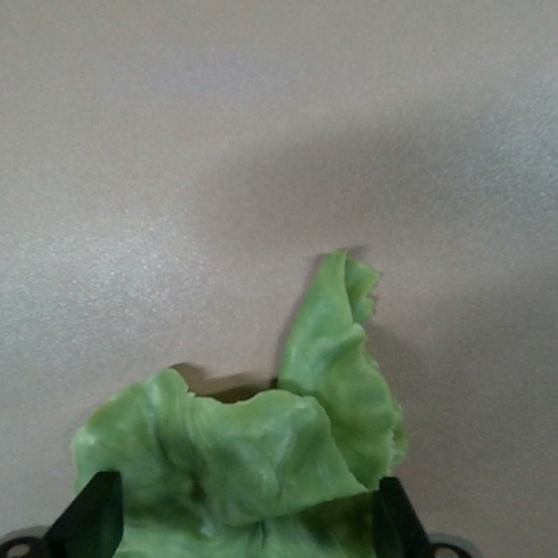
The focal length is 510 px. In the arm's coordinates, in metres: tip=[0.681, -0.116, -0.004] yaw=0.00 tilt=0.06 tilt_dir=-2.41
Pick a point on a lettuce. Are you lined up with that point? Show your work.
Lettuce: at (237, 481)
Spot straight below the gripper: (247, 506)
Gap right in the picture ≈ 0.000 m
Gap up in the picture ≈ 0.020 m
Picture right, in the arm's axes = (cos(yaw), sin(yaw)) = (cos(0.00), sin(0.00)) = (1.000, 0.000)
Picture up, in the arm's axes = (-sin(yaw), cos(yaw)) = (0.000, 1.000)
Move = gap right * picture right + gap up * picture up = 0.000 * (1.000, 0.000) + 0.020 * (0.000, 1.000) = (0.000, 0.020) m
New position = tip + move = (0.681, -0.116) + (0.000, 0.020) = (0.681, -0.096) m
Length of the move = sqrt(0.000^2 + 0.020^2) = 0.02000 m
Lined up (within 0.02 m)? 0.02000 >= 0.02, so no
